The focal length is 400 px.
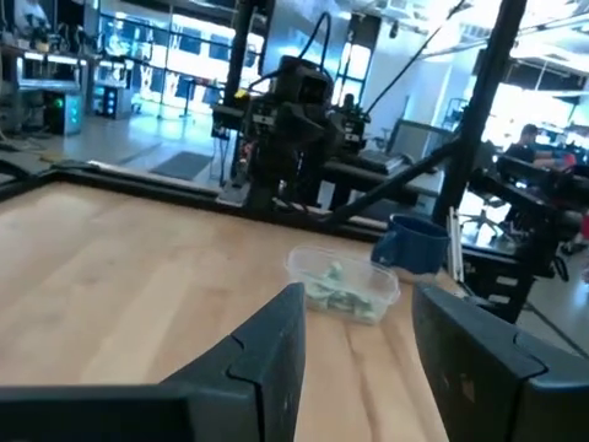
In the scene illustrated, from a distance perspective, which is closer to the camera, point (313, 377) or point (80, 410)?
point (80, 410)

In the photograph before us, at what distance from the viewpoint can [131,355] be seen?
34.5 centimetres

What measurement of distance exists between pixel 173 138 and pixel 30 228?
15.450ft

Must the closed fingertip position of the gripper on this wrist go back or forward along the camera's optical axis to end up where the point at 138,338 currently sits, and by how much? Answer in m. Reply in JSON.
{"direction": "forward", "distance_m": 0.260}

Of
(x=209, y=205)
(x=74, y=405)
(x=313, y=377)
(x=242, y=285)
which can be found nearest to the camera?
(x=74, y=405)

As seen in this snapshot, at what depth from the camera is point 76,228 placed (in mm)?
564

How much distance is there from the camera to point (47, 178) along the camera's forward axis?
0.70 m

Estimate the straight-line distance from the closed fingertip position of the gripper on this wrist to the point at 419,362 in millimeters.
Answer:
351

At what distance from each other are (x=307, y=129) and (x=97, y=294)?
1.055 feet

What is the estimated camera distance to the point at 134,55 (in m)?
4.77

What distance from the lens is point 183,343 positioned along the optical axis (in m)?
0.37

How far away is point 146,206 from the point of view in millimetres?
703

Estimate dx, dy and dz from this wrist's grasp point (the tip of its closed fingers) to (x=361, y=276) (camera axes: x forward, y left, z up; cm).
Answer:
(41.3, -7.2, -5.4)

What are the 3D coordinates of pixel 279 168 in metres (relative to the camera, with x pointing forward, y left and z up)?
(0.749, 0.027, 0.098)

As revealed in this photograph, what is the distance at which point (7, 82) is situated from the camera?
4.17 meters

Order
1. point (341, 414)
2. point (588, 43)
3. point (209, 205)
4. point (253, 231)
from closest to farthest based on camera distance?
1. point (341, 414)
2. point (253, 231)
3. point (209, 205)
4. point (588, 43)

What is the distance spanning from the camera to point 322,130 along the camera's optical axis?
1.770ft

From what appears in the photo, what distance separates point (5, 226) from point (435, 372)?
59.0 centimetres

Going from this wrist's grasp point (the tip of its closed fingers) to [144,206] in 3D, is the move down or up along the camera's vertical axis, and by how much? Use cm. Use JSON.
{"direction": "up", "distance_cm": 4.4}

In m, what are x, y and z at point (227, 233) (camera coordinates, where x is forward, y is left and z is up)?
(0.661, 0.108, -0.021)

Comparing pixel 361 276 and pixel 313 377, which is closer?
pixel 313 377

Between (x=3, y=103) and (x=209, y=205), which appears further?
(x=3, y=103)

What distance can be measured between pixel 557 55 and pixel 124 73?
500.4cm

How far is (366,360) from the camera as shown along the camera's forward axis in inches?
15.80

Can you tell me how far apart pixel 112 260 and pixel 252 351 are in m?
0.48

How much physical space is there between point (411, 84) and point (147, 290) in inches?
174.76

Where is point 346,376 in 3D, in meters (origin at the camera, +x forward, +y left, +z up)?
(0.371, -0.050, -0.147)
